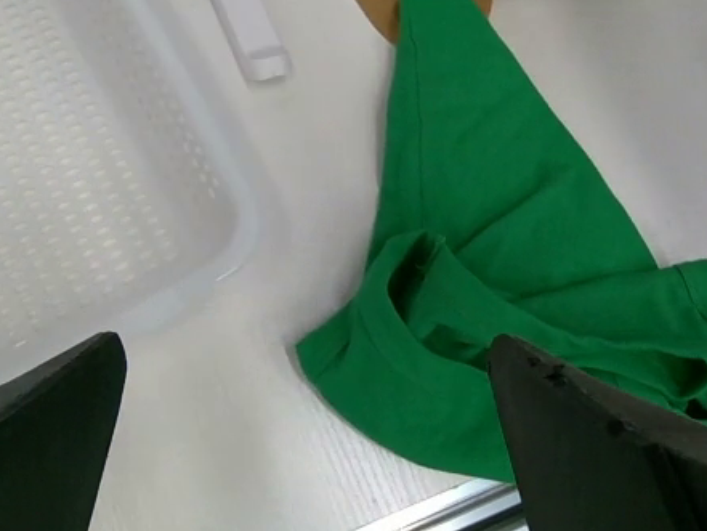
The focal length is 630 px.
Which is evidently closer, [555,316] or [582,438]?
[582,438]

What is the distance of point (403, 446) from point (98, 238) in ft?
0.795

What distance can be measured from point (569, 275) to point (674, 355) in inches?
3.19

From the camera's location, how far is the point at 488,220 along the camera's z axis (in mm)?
438

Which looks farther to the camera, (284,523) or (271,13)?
(271,13)

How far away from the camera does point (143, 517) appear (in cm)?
37.8

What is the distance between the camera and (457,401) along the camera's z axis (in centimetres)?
39.8

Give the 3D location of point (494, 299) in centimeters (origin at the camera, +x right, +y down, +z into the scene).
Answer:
(8.2, 2.0, 37.2)

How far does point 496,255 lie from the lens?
0.427 metres

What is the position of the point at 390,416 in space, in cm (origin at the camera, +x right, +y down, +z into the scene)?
(2.3, 9.5, 39.4)

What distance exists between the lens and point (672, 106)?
1.691ft

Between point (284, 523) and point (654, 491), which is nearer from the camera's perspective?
point (654, 491)

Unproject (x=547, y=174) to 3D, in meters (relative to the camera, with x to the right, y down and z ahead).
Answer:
(0.139, -0.066, 0.459)

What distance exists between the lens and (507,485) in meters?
0.424

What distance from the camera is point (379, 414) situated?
39.4 centimetres

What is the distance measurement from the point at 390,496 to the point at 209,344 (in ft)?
0.508

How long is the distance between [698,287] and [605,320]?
6.9cm

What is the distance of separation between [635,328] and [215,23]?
14.44 inches

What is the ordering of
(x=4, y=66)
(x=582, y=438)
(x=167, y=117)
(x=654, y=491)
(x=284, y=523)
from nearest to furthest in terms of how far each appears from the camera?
(x=654, y=491), (x=582, y=438), (x=167, y=117), (x=284, y=523), (x=4, y=66)

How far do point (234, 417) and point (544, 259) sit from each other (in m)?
0.233

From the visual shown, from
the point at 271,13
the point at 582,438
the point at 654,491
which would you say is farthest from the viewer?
the point at 271,13

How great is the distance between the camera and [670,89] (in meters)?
0.519

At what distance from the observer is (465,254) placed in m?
0.422
